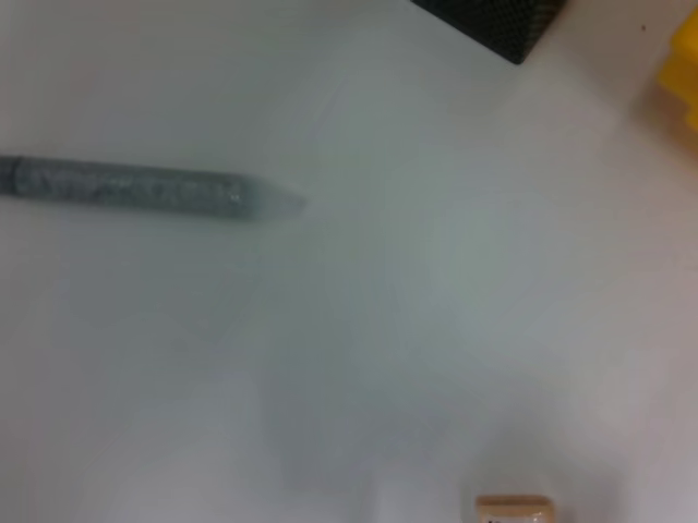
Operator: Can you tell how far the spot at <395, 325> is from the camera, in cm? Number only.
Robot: 21.2
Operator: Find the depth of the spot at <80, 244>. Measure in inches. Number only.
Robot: 9.1
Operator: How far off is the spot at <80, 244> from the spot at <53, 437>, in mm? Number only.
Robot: 66
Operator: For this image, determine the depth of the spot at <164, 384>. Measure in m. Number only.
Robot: 0.222
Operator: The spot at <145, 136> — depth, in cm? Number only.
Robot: 23.1
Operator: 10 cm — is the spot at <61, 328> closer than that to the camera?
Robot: no
